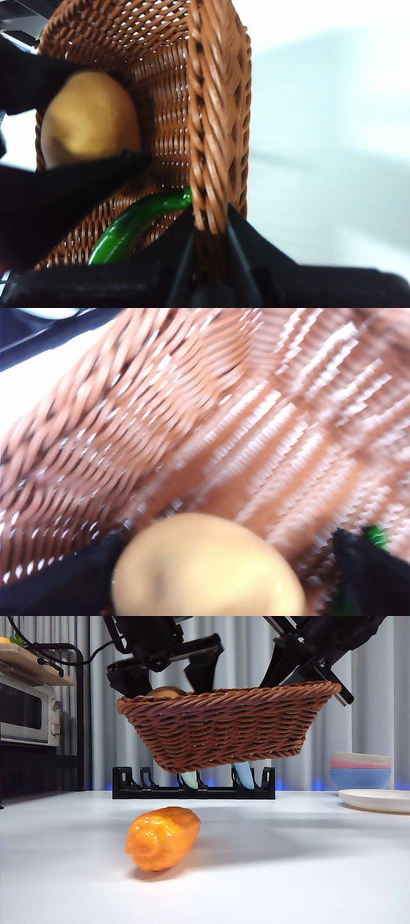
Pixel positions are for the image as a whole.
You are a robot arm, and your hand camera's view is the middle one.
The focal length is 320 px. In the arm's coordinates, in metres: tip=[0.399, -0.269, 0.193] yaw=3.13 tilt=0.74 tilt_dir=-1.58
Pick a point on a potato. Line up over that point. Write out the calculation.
Potato: at (210, 584)
Spot straight below the gripper: (228, 540)
Gap right in the picture ~ -0.005 m
Gap up in the picture ~ -0.019 m
Picture right, in the arm's axes = (cos(yaw), sin(yaw)) = (cos(3.13), sin(3.13)) = (-1.000, 0.012)
Picture up, in the arm's axes = (-sin(yaw), cos(yaw)) = (-0.012, -1.000)
Move = gap right * picture right + gap up * picture up = -0.005 * (-1.000, 0.012) + (-0.019) * (-0.012, -1.000) = (0.005, 0.019) m
Goal = tip + move = (0.399, -0.269) + (0.005, 0.019) = (0.404, -0.250) m
Distance to move = sqrt(0.005**2 + 0.019**2) = 0.01965 m
Lined up to begin with (within 0.02 m)? 0.01965 < 0.02, so yes
